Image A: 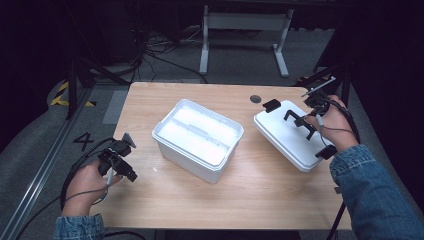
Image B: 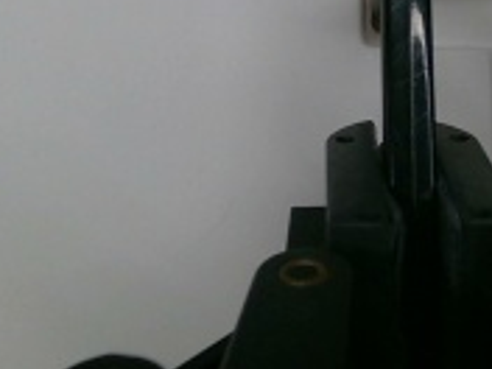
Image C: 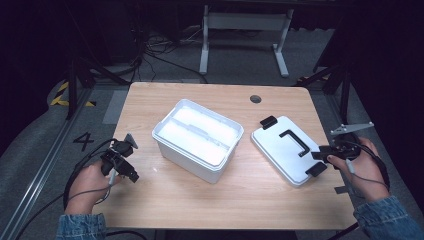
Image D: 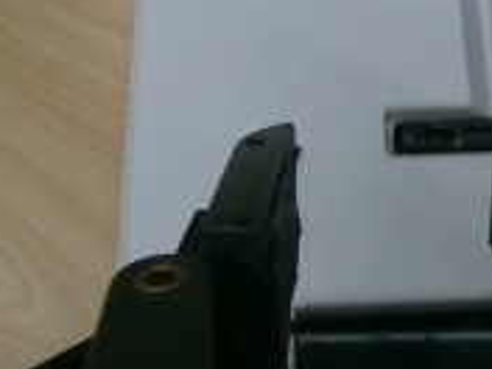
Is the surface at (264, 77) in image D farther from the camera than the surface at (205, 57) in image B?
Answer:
yes
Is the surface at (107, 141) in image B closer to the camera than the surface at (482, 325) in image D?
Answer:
yes
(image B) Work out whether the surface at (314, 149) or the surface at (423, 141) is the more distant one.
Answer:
the surface at (314, 149)
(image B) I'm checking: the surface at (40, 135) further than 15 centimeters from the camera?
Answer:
no
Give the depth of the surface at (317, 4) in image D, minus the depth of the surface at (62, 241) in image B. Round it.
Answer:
9 centimeters
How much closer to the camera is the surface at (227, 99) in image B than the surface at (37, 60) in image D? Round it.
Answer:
13 centimeters
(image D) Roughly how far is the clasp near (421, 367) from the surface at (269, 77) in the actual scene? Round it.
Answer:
about 10 centimeters
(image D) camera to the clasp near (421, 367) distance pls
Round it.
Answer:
about 16 centimeters
